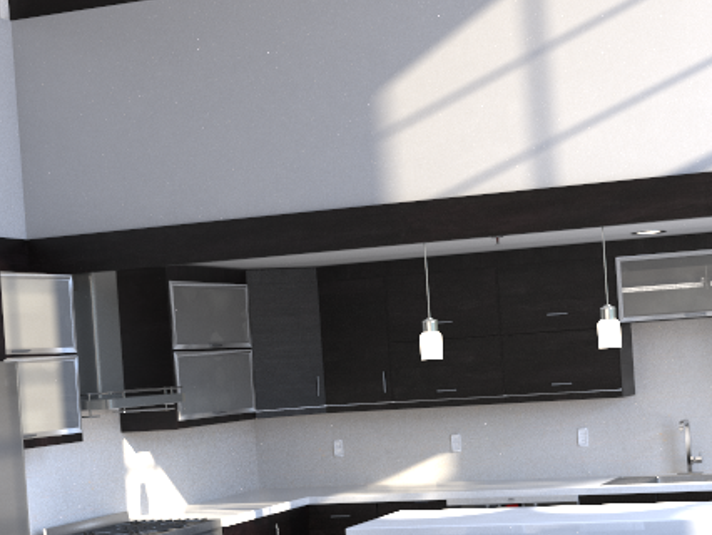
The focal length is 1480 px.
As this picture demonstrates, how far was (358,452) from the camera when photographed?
949 cm

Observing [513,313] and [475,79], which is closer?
[475,79]

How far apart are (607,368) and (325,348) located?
180cm

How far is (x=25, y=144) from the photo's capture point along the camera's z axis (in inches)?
305

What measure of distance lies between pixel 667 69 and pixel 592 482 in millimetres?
2921

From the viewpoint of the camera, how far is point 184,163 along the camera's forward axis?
24.2ft

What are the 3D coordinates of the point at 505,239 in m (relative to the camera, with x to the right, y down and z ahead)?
(0.81, -0.15, 8.06)

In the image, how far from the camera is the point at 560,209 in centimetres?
658

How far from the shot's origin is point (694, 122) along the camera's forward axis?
20.9 feet

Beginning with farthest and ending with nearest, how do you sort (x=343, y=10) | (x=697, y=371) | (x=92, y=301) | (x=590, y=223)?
1. (x=697, y=371)
2. (x=92, y=301)
3. (x=343, y=10)
4. (x=590, y=223)

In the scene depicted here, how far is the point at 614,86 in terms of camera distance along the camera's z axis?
21.4ft

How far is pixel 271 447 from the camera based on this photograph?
32.0 feet

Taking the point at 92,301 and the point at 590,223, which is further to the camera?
the point at 92,301

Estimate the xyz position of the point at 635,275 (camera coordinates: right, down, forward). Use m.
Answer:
(1.61, 0.04, 8.46)

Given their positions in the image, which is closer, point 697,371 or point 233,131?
point 233,131

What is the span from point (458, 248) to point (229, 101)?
1.81 meters

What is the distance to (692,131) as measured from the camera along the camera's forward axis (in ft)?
21.0

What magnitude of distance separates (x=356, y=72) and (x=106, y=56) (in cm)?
135

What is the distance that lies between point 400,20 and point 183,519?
2959 mm

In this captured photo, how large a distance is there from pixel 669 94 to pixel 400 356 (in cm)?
311

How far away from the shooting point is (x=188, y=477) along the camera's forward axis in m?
8.97

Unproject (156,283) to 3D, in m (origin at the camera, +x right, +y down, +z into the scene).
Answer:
(-1.08, 0.09, 8.29)

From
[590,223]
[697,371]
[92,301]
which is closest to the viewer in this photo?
[590,223]
